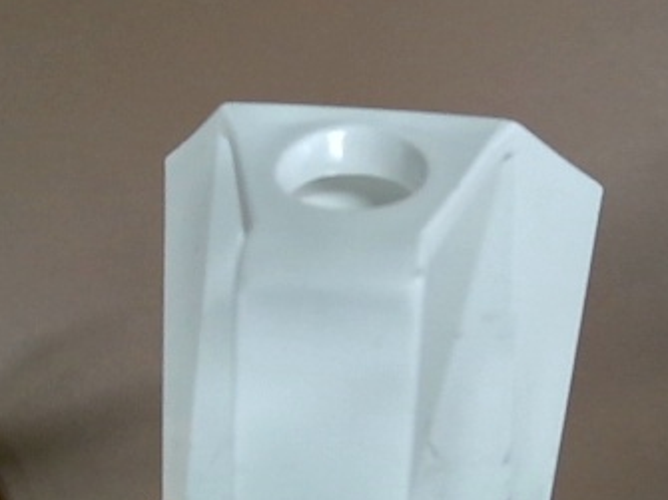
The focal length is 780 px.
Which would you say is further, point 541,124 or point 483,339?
point 541,124

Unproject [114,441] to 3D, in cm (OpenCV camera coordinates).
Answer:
(-12.9, 11.4, 46.6)

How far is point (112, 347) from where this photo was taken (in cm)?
47.0

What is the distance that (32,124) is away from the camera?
1.576ft

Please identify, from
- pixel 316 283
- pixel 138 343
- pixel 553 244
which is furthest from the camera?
pixel 138 343

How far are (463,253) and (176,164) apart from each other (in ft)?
0.17

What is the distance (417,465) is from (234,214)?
44mm

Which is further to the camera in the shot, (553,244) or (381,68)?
(381,68)

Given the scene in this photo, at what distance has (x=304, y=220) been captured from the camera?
3.98 inches

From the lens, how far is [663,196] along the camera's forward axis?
48.6cm

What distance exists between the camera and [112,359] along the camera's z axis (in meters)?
0.47

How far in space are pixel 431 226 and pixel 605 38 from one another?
0.45m

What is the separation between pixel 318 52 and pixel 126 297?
0.19m

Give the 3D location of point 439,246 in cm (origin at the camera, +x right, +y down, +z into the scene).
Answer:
(1.4, 0.0, 10.0)

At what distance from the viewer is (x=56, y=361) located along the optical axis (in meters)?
0.47

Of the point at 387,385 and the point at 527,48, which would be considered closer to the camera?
the point at 387,385

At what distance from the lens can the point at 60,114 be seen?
1.579 ft

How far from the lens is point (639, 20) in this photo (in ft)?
1.62

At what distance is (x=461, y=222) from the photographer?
0.10 m

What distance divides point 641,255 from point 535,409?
0.40 meters

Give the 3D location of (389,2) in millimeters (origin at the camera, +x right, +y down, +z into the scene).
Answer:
(36, -156, 492)

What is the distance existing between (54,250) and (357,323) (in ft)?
1.36

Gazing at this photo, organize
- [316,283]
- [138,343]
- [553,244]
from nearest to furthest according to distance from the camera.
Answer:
[316,283]
[553,244]
[138,343]
